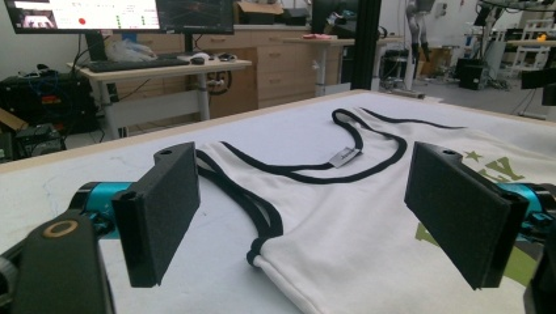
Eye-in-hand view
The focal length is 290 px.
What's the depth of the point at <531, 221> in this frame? 7.0 centimeters
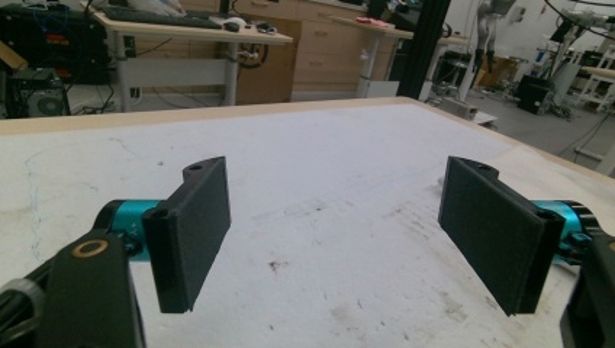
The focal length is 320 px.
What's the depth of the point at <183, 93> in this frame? 240.7 centimeters
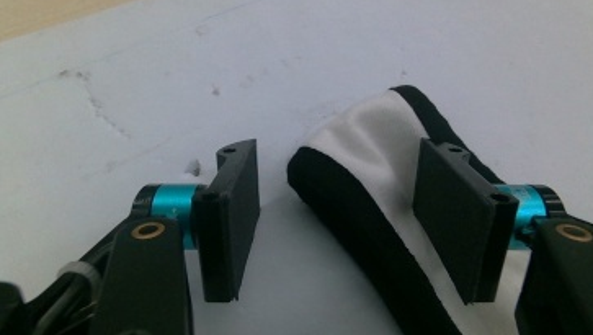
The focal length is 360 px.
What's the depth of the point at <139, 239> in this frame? 6.6 centimeters
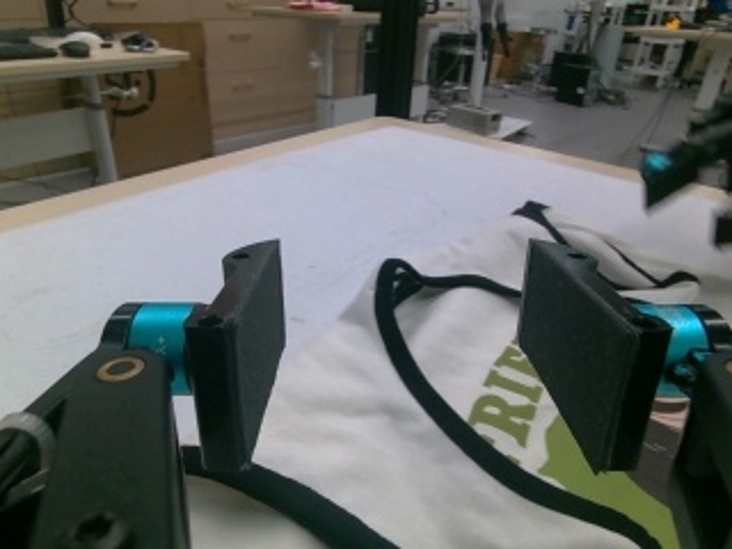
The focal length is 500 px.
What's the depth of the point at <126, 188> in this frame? 40.9 centimeters
